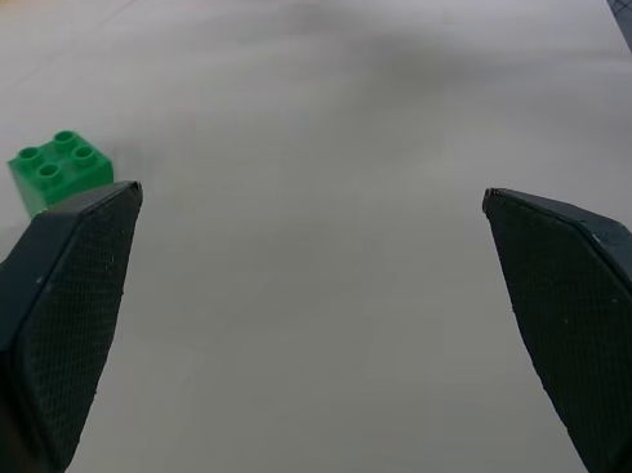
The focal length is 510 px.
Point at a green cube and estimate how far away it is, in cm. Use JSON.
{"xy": [65, 168], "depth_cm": 22.2}
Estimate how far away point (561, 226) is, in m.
0.077
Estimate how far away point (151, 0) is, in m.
0.458
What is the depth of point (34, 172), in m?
0.220
